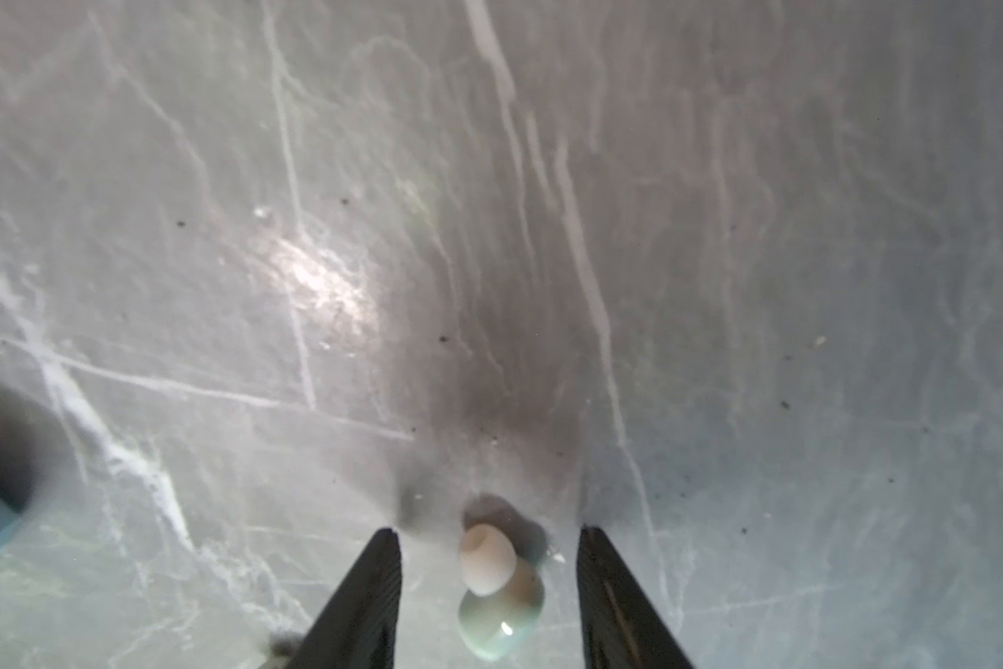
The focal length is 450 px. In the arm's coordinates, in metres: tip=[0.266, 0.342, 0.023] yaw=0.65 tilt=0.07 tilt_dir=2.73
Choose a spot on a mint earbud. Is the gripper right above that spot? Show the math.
Mint earbud: pixel (498, 606)
Going straight down, the gripper lands at: (484, 538)
Offset right in the image ≈ 0.004 m
Offset up in the image ≈ -0.012 m
Image right, in the arm's axes = (cos(yaw), sin(yaw)) = (cos(0.65), sin(0.65)) = (0.796, 0.605)
Image up, in the arm's axes = (-sin(yaw), cos(yaw)) = (-0.605, 0.796)
Move = offset right × image right + offset up × image up = 0.004 × (0.796, 0.605) + (-0.012) × (-0.605, 0.796) = (0.010, -0.007) m
New position = tip + move = (0.266, 0.342) + (0.010, -0.007) = (0.276, 0.335) m
Distance to move = √(0.010² + (-0.007)²) = 0.012 m
Lined up (within 0.02 m)? 0.012 < 0.02, so yes
